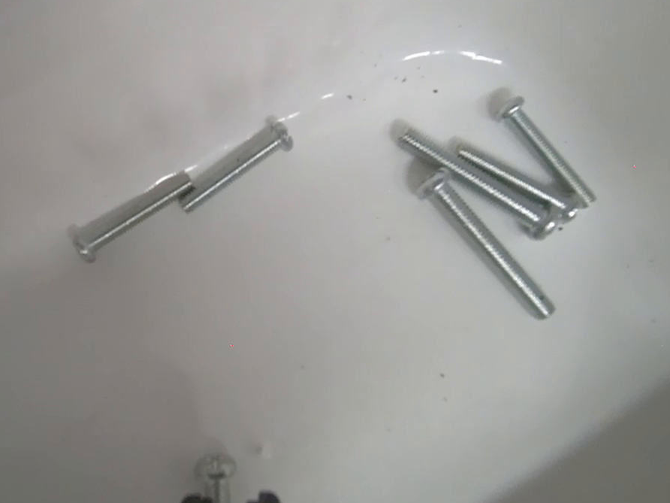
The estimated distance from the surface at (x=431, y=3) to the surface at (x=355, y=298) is 7 cm.
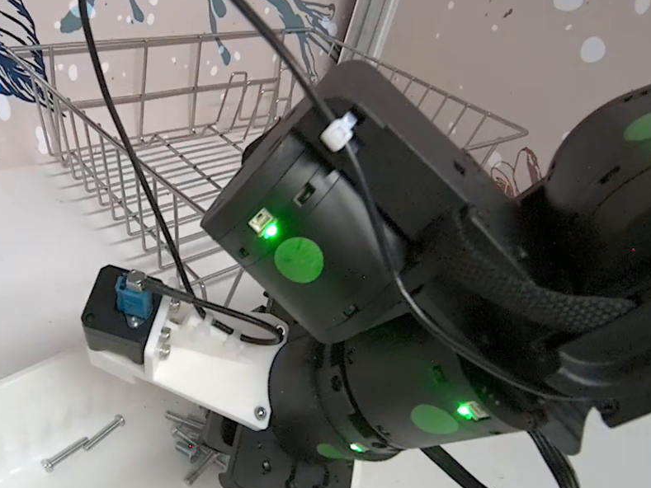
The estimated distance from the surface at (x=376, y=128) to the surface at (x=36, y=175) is 51 cm.
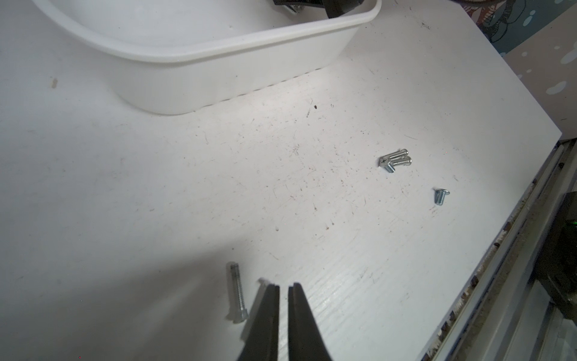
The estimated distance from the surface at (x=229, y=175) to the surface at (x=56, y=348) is 12 cm.
